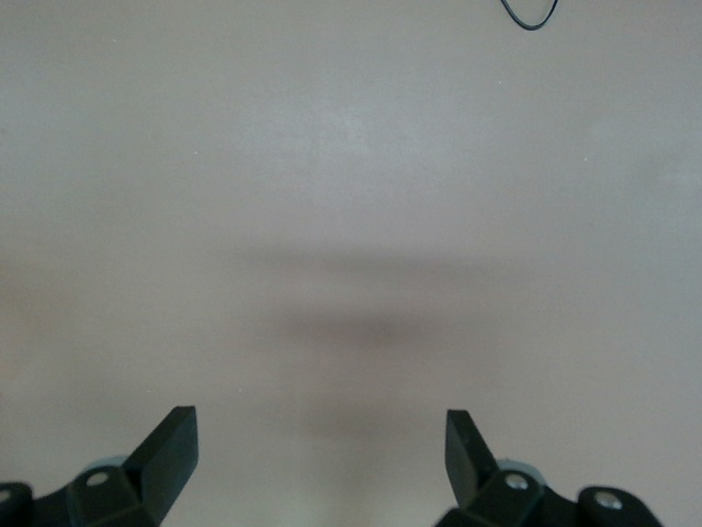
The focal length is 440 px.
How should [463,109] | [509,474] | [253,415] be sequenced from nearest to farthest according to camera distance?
1. [509,474]
2. [463,109]
3. [253,415]

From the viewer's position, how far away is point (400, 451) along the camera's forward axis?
628 mm

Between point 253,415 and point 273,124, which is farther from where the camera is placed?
point 253,415

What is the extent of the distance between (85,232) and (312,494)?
0.478 m

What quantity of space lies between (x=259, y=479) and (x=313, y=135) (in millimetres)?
488

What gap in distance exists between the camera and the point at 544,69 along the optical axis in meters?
0.537

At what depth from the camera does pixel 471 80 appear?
536mm

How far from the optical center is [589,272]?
0.580 meters

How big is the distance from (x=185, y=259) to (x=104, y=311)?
133mm

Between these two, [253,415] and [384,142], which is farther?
[253,415]

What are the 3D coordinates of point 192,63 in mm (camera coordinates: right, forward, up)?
(-200, 531, 239)

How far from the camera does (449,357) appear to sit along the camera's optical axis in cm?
60.3

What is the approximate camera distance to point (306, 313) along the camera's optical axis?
0.590 m

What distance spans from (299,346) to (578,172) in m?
0.429

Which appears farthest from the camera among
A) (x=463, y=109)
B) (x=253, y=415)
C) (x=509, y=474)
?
(x=253, y=415)

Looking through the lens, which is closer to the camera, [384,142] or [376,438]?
[384,142]

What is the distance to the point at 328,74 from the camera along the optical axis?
0.532 metres

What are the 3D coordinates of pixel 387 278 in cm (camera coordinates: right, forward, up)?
(4.0, 58.3, -2.4)

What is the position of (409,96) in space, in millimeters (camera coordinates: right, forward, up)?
(64, 537, 202)

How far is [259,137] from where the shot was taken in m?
0.544

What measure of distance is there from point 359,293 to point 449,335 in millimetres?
137

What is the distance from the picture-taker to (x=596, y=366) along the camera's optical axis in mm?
605

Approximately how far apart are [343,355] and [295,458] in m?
0.170
